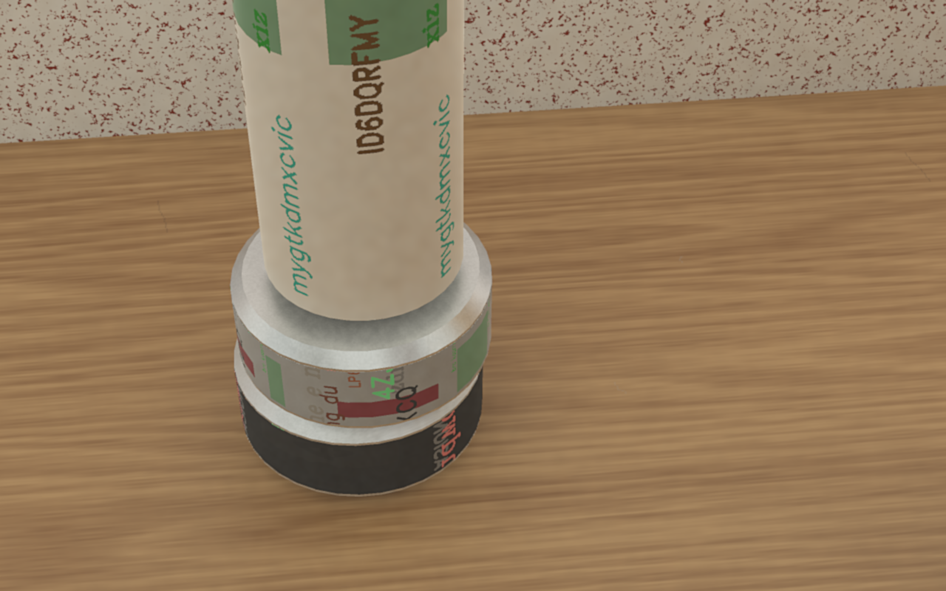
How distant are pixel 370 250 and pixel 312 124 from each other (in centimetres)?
4.8

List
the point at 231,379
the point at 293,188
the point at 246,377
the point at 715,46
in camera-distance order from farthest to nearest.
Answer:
the point at 715,46 > the point at 231,379 > the point at 246,377 > the point at 293,188

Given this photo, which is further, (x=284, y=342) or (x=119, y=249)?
(x=119, y=249)

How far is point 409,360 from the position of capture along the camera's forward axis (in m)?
0.468

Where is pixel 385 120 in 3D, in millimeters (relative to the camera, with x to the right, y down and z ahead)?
(-24, -48, 416)

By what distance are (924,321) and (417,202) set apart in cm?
23.3

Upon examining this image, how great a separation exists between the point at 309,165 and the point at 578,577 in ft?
0.535

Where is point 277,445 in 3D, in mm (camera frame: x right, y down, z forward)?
(-65, 50, 504)

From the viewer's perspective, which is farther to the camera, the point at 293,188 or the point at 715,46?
the point at 715,46

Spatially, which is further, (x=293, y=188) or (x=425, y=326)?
(x=425, y=326)

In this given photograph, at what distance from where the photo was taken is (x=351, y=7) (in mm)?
389

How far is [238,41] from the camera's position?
42.1 centimetres

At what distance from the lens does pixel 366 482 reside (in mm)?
504

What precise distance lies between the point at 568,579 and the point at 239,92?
270 mm

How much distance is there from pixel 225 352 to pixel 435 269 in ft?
0.422

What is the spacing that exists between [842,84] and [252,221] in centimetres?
26.9

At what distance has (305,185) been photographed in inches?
17.03

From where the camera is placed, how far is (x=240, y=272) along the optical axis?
1.613 feet

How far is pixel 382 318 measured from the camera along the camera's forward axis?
1.532ft

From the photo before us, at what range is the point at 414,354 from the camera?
468 mm

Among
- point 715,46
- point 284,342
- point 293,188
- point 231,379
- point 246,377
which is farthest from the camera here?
point 715,46

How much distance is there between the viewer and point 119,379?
55.2 centimetres

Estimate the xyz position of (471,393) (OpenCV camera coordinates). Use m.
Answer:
(-0.001, 0.033, 0.510)
